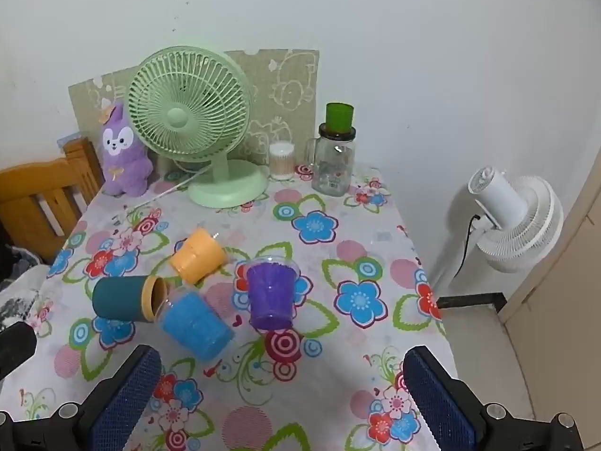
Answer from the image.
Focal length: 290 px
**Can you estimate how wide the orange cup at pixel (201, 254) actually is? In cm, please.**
7.3 cm

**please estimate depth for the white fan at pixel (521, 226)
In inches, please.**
21.4 in

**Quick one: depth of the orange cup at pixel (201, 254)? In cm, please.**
41.3 cm

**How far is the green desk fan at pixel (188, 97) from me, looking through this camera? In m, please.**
0.364 m

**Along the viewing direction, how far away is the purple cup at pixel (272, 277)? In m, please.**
0.369 m

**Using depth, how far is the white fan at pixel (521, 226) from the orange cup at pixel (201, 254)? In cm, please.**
73.3 cm

